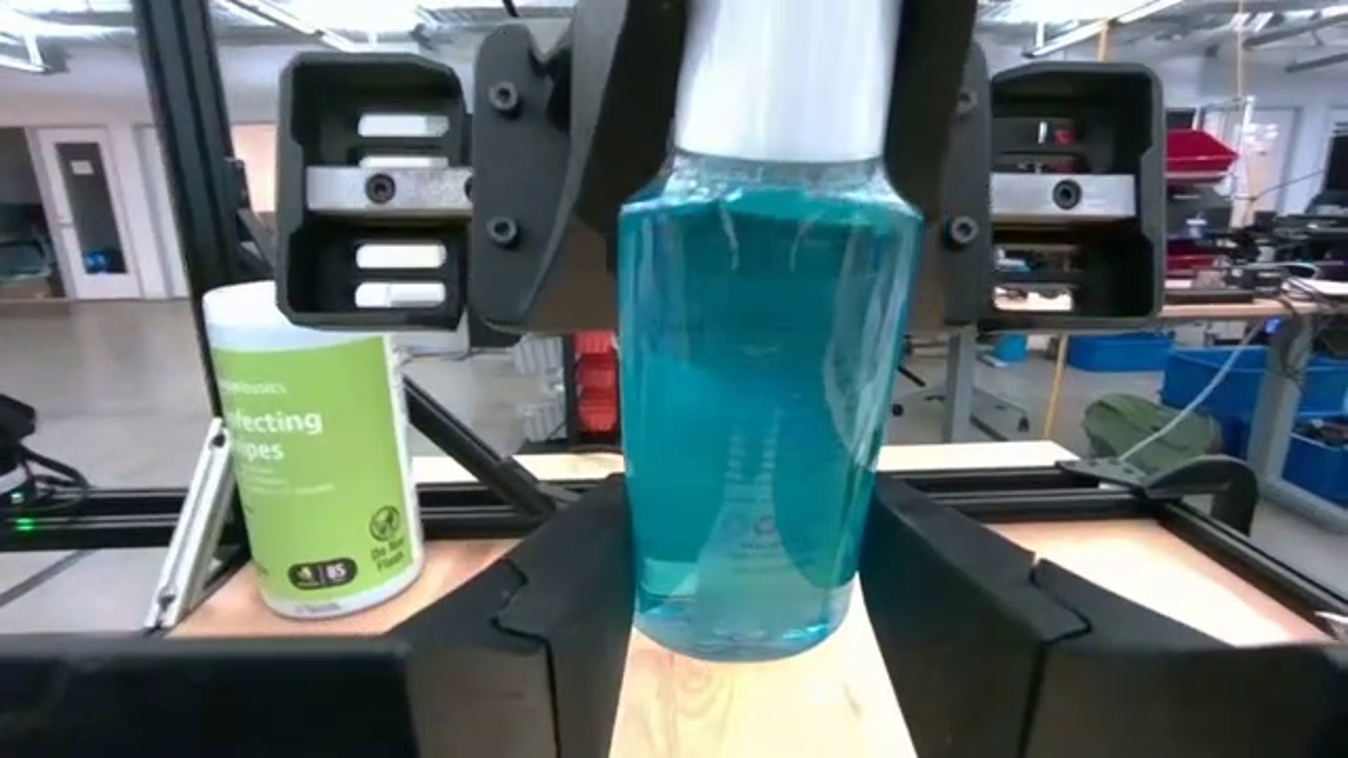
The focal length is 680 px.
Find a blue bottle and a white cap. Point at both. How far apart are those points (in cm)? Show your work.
Blue bottle: pixel (769, 232), depth ≈ 7.6 cm
White cap: pixel (788, 60), depth ≈ 7.1 cm
Offset across the image ≈ 1.7 cm
Depth offset = 7.6 - 7.1 = 0.5 cm
Total distance = √(offset across the image² + depth offset²) = √(1.7² + 0.5²) = 1.8 cm
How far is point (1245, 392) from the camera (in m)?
2.524
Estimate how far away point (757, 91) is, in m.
0.073
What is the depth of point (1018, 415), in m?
3.079
